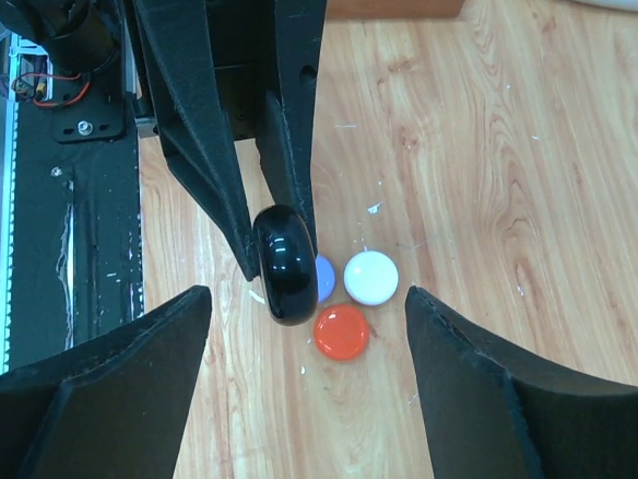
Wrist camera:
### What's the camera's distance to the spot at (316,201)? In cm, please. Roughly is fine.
About 42 centimeters.

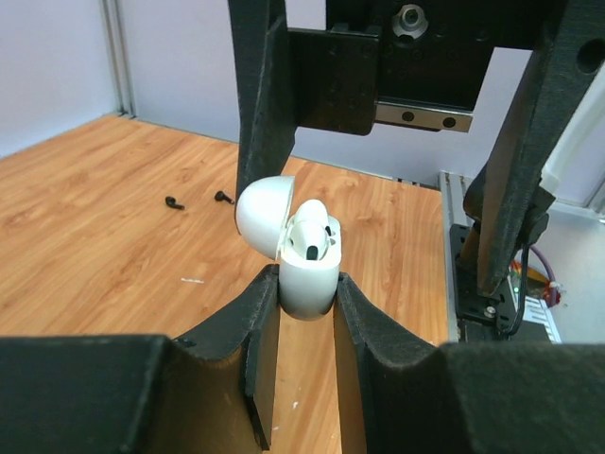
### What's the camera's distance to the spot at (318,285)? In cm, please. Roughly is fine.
About 12 centimeters.

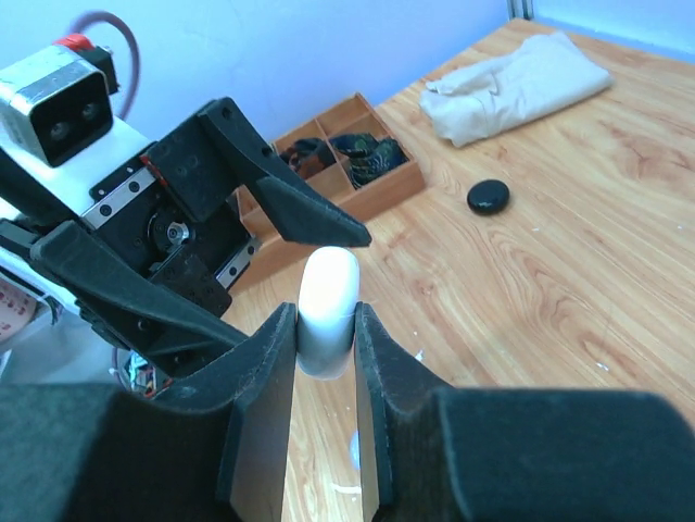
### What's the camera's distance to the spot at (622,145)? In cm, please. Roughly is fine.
About 48 centimeters.

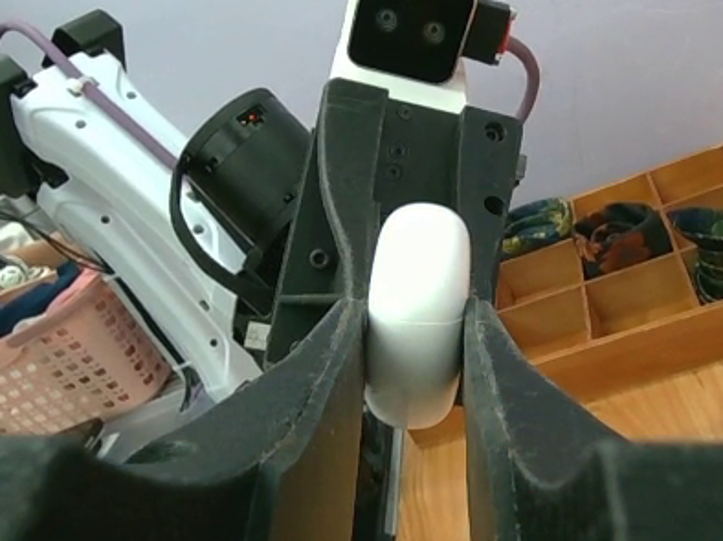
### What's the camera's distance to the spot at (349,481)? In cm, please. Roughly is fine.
About 12 centimeters.

